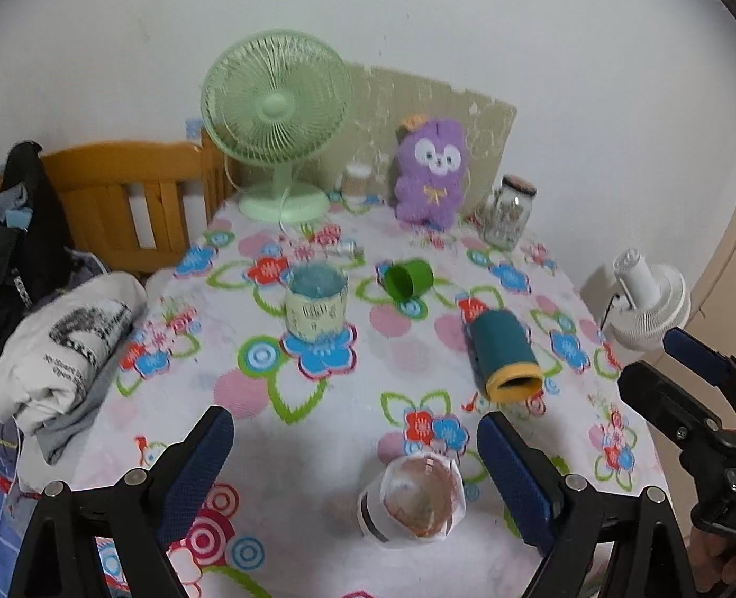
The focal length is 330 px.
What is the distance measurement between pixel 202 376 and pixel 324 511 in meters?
0.177

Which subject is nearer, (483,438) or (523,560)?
(483,438)

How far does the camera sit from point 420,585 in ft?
0.583

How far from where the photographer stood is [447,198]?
1.927 ft

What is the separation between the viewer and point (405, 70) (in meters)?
0.514

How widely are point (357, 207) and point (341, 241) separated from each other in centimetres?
14.5

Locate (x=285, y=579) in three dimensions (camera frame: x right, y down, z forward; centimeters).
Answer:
(-5.8, 20.6, 16.7)

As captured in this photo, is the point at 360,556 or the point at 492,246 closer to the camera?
the point at 360,556

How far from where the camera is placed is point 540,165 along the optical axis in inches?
24.97

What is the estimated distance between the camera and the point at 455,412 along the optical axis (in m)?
0.315

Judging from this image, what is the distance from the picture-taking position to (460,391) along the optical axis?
336 mm

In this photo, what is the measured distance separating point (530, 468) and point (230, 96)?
48.9cm

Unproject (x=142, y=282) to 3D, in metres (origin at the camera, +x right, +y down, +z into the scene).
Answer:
(-0.603, -0.055, 0.721)

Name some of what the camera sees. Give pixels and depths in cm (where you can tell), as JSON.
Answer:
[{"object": "small lidded cup", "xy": [356, 181], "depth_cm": 62.2}, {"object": "floral table", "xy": [297, 401], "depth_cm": 29.4}, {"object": "purple plush toy", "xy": [431, 172], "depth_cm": 56.4}, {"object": "green cup", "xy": [408, 279], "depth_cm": 43.2}, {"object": "white fan", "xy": [646, 299]}, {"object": "glass jar", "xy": [508, 213]}]

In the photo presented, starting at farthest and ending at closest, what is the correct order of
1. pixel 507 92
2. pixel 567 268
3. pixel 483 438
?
pixel 567 268
pixel 507 92
pixel 483 438

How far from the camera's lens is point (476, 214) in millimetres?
713

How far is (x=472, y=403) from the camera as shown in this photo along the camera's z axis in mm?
326

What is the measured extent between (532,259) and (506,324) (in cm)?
34.2
